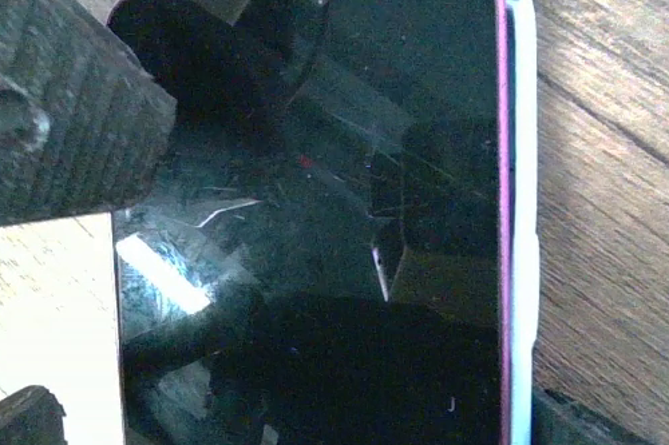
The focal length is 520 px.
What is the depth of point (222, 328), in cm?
9.6
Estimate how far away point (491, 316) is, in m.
0.080
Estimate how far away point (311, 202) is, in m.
0.088
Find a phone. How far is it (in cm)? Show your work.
Location: (328, 282)
Edge pixels: (115, 247), (536, 241)
Size in the image = √((536 - 115)² + (247 - 241)²) = 421 px
Real size ≈ 7.6 cm
Depth = focal length × real size / size in the image = 520 × 7.6 / 421 = 9.4 cm
